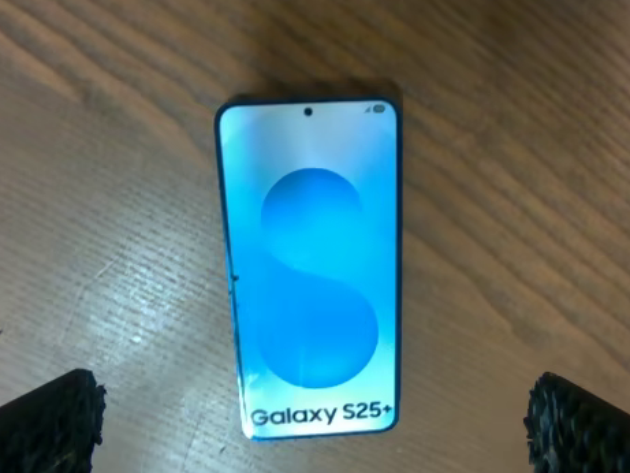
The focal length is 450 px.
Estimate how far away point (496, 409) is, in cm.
23.1
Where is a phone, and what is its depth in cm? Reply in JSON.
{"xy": [308, 151], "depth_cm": 18.3}
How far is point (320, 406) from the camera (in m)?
0.213
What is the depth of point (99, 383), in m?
0.211
